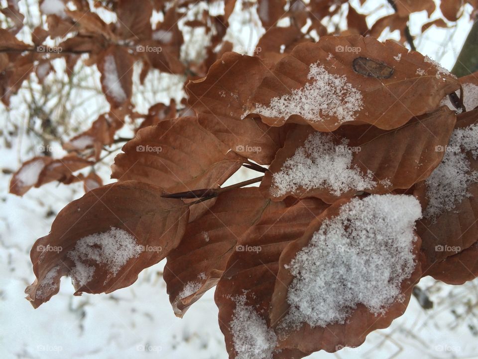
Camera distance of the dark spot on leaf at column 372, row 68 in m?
0.141 metres
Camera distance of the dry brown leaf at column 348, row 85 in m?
0.140 metres
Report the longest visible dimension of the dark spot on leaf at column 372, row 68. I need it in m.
0.011 metres
